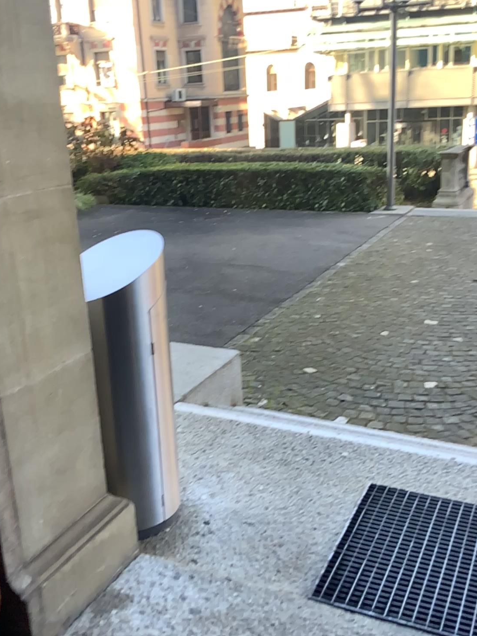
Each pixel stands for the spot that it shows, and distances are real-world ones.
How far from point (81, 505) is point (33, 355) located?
59 centimetres

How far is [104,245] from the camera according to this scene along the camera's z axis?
254 centimetres

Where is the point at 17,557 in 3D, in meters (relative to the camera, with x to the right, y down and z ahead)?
(-0.61, 0.66, 1.93)

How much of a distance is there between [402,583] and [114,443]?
1038 mm

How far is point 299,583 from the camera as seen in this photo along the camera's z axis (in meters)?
2.23

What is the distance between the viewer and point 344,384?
476cm

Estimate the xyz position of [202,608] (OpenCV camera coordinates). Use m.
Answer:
(-0.11, 0.88, 2.13)

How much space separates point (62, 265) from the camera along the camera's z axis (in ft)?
6.62

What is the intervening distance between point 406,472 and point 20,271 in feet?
5.89

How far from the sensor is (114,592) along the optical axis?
2.21m

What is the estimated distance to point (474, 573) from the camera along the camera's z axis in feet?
7.24

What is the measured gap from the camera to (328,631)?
2.01 metres

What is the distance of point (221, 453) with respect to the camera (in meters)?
3.06

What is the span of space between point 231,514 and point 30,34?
1.78 meters

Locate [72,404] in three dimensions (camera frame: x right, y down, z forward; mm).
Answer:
(-513, 266, 2143)

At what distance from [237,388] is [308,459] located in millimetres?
1655

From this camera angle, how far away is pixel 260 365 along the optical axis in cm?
501
